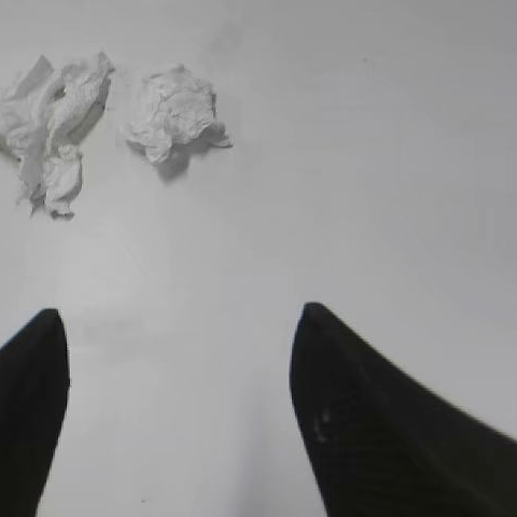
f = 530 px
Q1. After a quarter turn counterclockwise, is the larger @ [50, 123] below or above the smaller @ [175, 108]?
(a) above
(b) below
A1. (b)

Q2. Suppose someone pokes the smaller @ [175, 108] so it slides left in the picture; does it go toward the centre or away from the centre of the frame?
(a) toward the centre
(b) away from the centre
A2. (b)

